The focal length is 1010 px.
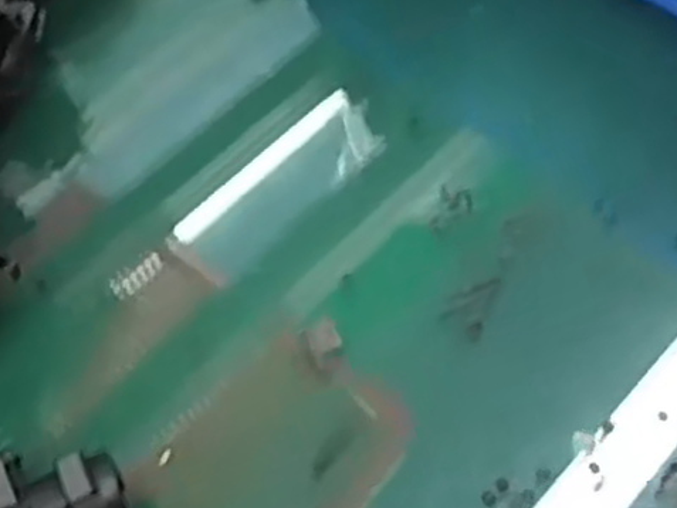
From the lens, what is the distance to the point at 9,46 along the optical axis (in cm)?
48.7

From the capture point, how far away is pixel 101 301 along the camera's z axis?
0.812 m

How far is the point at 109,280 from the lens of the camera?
2.691 feet

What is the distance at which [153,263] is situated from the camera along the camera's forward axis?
2.722ft

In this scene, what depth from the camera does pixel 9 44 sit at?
487 mm

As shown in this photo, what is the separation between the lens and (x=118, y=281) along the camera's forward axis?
32.34 inches

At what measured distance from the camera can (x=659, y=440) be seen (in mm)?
926

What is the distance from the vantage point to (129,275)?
82.5 centimetres
